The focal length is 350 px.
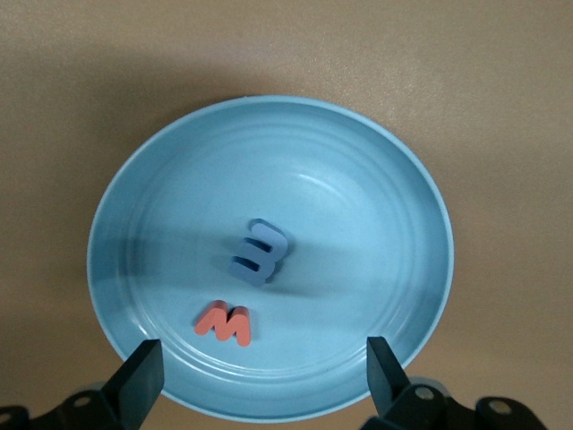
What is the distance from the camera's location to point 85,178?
0.188 m

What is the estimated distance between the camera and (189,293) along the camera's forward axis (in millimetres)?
209

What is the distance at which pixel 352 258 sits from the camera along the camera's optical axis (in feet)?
0.685

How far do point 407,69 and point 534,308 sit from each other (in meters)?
0.181

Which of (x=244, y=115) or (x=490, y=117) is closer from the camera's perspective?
(x=244, y=115)

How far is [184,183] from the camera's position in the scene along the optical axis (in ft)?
0.611

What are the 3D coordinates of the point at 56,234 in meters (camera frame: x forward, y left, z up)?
(0.198, 0.133, -0.010)

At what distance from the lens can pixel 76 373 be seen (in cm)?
22.9

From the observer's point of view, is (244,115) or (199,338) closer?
(244,115)

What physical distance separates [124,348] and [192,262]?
61mm

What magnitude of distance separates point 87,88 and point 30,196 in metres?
0.069

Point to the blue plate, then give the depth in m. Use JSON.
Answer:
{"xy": [412, 225], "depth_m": 0.199}

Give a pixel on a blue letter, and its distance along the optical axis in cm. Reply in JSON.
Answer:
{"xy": [260, 253], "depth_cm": 19.6}

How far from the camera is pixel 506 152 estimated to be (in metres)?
0.197

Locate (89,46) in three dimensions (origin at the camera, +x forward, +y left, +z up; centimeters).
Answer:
(16.8, 9.7, 8.3)

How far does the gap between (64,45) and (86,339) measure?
0.173 metres

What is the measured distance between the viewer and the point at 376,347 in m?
0.136

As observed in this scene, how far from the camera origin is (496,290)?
226 millimetres

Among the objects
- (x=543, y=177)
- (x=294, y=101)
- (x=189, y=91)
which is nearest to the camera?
(x=294, y=101)
